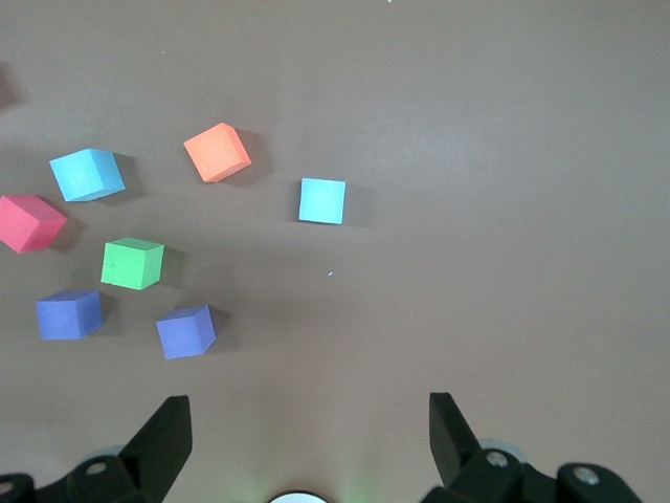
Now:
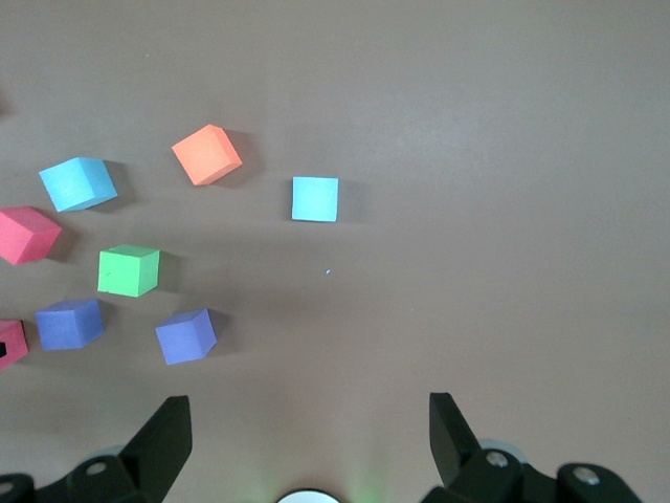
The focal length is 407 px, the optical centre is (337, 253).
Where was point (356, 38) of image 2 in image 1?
[369, 46]
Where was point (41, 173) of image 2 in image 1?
[51, 162]
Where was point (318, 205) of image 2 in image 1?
[325, 207]
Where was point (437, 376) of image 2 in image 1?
[433, 381]
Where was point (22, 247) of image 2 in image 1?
[27, 235]
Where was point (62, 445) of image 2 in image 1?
[53, 438]
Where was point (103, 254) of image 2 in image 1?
[108, 245]
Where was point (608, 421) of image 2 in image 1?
[599, 433]
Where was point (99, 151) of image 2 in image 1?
[110, 143]
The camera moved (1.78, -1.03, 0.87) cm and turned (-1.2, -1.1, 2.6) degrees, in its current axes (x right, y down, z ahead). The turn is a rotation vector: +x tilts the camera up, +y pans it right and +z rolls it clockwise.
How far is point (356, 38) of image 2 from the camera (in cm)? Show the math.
In image 1: (369, 46)
Lens distortion: small
Without the rotation = (369, 46) rotated by (1.2, 1.1, -2.6) degrees = (368, 33)
Disparity in x = 368 - 356 = 12 px
Pixels from centre = 368 - 337 = 31 px
Depth = (focal length * move right - pixels from centre * move ahead) / disparity = (407 * 1.78 - 31 * 0.87) / 12 = (724.46 - 26.97) / 12 = 697.49 / 12 = 58.1 cm
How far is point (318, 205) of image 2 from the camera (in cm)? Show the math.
In image 1: (325, 207)
Lens distortion: small
Without the rotation = (325, 207) rotated by (1.2, 1.1, -2.6) degrees = (331, 199)
Disparity in x = 331 - 318 = 13 px
Pixels from centre = 331 - 337 = -6 px
Depth = (focal length * move right - pixels from centre * move ahead) / disparity = (407 * 1.78 - (-6) * 0.87) / 13 = (724.46 - (-5.22)) / 13 = 729.68 / 13 = 56.1 cm
